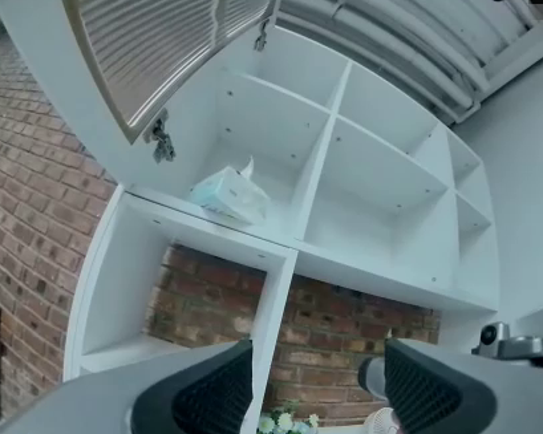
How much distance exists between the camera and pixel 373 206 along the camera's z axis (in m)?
0.646

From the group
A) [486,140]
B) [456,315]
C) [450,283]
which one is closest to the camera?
[450,283]

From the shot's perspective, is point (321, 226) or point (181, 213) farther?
point (321, 226)

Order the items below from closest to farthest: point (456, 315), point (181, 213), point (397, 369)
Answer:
point (397, 369), point (181, 213), point (456, 315)

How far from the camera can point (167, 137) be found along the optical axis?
13.64 inches

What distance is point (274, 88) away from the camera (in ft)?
1.367

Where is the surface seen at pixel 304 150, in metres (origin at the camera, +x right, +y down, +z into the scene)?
(0.087, -0.187, 0.550)

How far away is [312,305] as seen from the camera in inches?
22.07

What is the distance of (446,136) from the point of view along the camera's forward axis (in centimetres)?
53.1

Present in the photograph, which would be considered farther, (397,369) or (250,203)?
(250,203)

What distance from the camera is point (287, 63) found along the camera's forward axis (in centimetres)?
61.7

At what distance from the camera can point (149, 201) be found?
299 mm

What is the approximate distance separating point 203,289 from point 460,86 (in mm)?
1764

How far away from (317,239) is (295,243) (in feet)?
0.935

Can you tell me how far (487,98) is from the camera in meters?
0.831

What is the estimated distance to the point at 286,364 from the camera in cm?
48.9

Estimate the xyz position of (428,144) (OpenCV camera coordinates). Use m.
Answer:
(0.571, -0.304, 0.598)

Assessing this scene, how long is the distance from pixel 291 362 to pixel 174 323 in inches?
13.60

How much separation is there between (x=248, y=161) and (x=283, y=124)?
0.167 meters

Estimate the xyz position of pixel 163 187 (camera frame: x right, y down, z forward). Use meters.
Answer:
(-0.220, -0.062, 0.410)

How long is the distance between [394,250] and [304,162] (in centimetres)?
42.3

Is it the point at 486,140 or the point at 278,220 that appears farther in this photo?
the point at 486,140

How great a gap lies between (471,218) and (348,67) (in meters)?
0.659
